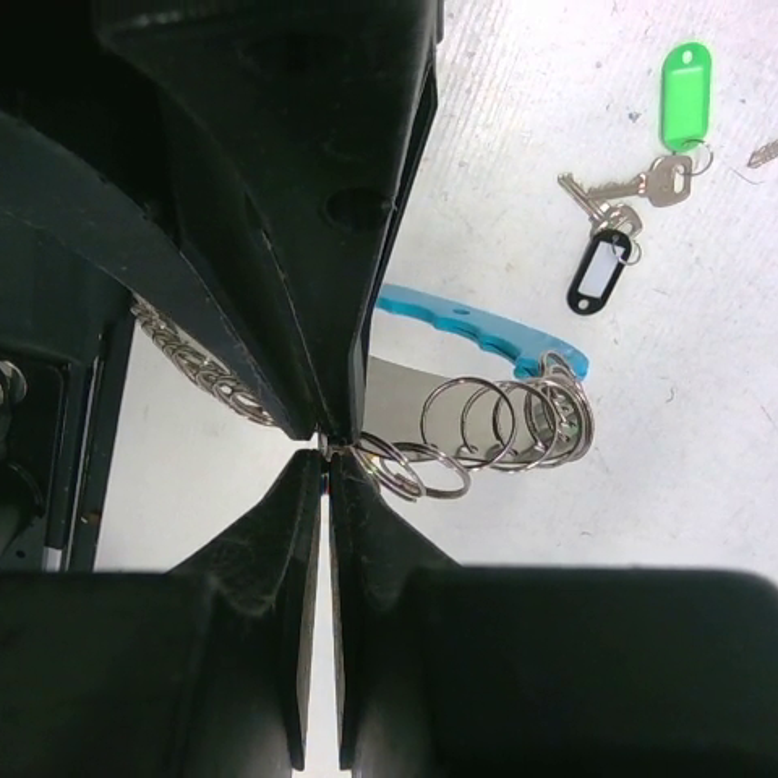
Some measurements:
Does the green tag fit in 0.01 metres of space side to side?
no
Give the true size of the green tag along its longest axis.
approximately 0.048 metres
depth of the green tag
approximately 0.303 metres
